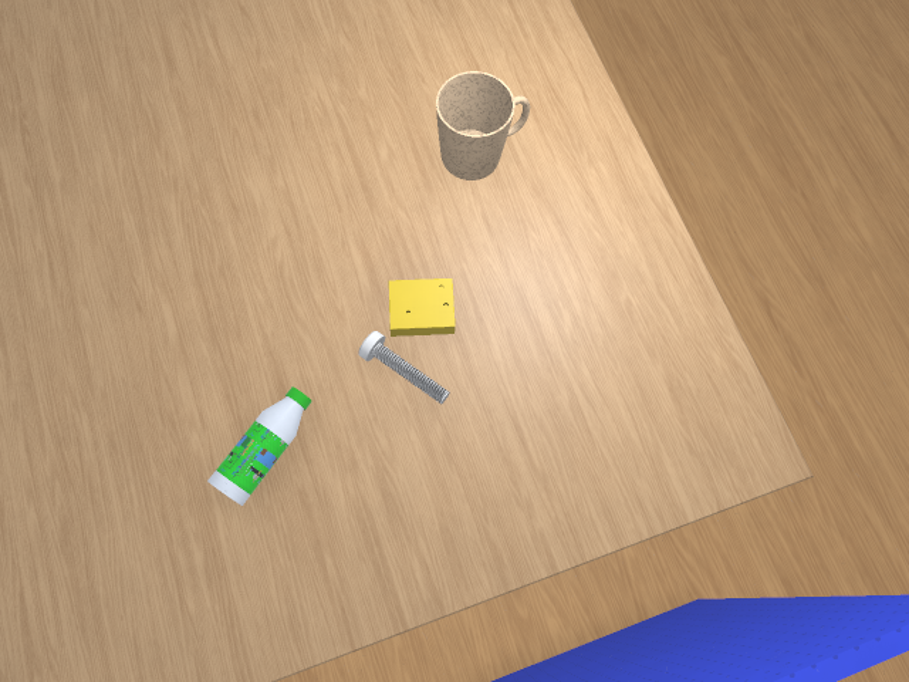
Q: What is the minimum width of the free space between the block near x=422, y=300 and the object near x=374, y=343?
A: roughly 10 mm
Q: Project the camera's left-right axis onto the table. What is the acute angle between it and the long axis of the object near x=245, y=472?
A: roughly 56°
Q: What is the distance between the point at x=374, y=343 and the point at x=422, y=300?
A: roughly 85 mm
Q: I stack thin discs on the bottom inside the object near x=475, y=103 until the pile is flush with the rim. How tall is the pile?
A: roughly 109 mm
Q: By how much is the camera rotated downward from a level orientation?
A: roughly 70°
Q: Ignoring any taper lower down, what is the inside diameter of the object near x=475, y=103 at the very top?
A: roughly 94 mm
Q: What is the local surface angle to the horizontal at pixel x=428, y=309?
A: roughly 0°
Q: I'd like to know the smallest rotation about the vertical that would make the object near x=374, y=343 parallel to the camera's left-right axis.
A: roughly 36°
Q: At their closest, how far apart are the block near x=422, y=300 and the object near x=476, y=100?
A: roughly 159 mm
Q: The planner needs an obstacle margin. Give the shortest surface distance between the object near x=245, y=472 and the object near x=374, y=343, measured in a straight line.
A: roughly 81 mm
